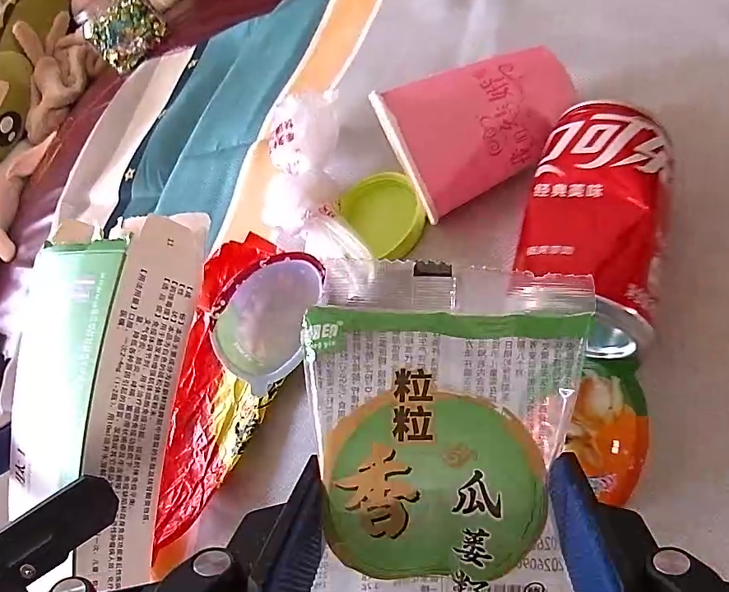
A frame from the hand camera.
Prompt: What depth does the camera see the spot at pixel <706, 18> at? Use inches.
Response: 9.1

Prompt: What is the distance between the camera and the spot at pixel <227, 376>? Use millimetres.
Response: 273

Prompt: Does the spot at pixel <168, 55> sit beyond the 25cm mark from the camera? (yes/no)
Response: Yes.

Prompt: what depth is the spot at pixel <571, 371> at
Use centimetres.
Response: 11.4

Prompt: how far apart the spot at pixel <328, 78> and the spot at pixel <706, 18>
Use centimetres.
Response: 27.0

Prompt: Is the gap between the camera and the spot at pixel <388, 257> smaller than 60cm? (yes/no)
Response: Yes.

